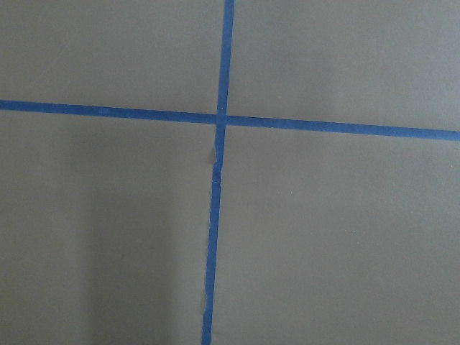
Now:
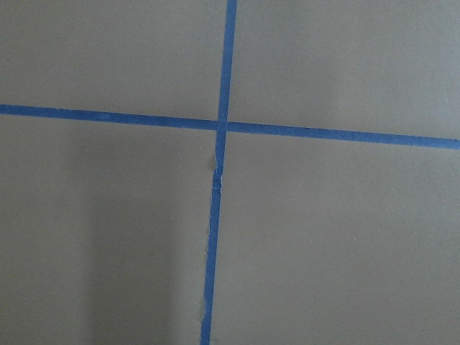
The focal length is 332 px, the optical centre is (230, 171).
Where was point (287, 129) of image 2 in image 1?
[286, 122]
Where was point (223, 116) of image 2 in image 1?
[223, 109]
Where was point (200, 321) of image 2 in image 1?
[202, 314]
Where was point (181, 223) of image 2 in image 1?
[181, 217]
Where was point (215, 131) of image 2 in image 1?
[214, 125]
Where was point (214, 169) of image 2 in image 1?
[214, 163]
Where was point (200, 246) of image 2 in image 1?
[201, 239]
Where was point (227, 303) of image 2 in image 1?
[228, 296]
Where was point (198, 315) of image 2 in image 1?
[200, 308]
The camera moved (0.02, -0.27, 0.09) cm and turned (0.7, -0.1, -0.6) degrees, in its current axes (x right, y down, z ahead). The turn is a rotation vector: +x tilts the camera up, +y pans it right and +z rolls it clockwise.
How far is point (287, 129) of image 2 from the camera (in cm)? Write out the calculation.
Match in image 1: (286, 122)
Lens distortion: small
Without the rotation = (286, 122) rotated by (-0.7, 0.1, 0.6) degrees = (287, 127)
Shift in y = 127 - 129 = -2 px, too small to triangulate
Depth by eye ≈ 34.8 cm
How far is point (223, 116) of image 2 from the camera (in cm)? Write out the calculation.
Match in image 1: (223, 109)
Lens distortion: small
Without the rotation = (223, 109) rotated by (-0.7, 0.1, 0.6) degrees = (224, 113)
Shift in y = 113 - 116 = -3 px, too small to triangulate
Depth by eye ≈ 34.6 cm
